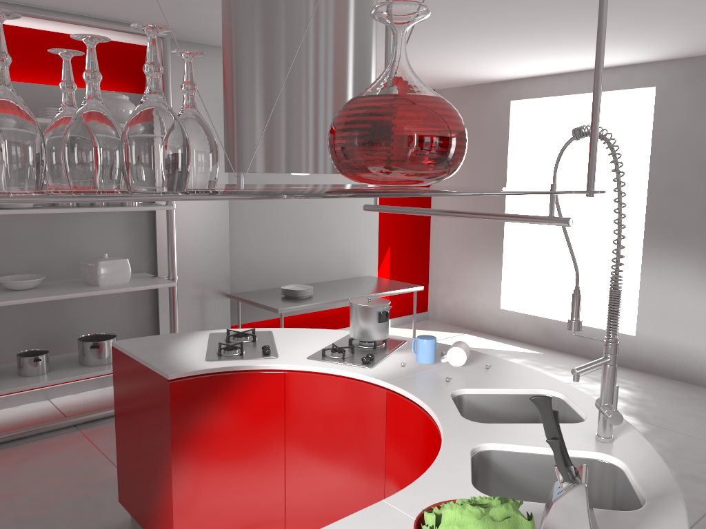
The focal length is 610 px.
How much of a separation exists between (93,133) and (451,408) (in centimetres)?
170

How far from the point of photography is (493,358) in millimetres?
2611

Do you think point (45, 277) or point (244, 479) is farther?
point (45, 277)

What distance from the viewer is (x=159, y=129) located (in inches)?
20.4

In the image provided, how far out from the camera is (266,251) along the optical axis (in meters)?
5.20

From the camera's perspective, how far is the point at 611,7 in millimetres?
3443

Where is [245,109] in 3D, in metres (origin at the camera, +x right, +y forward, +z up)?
(-0.41, 2.36, 0.60)

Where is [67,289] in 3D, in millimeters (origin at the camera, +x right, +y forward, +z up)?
(-1769, 3784, -156)

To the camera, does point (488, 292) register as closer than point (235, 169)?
No

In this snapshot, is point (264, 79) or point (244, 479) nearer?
point (264, 79)

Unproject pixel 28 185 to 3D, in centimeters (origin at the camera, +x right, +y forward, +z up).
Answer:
(-26, 50, 6)

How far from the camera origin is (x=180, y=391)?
7.81 feet

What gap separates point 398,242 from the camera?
667 centimetres

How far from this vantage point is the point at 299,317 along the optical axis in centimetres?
590

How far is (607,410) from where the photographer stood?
5.74 feet

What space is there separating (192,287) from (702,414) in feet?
12.6

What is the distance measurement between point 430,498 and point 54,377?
2997 mm

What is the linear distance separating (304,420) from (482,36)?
2.98m

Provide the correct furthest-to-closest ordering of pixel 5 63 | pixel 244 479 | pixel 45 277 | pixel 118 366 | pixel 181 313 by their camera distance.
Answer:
pixel 181 313, pixel 45 277, pixel 118 366, pixel 244 479, pixel 5 63

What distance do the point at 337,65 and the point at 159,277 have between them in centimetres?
247

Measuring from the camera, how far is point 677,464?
357 centimetres

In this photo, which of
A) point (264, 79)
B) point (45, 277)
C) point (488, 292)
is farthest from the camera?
point (488, 292)

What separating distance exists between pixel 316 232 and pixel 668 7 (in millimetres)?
3190
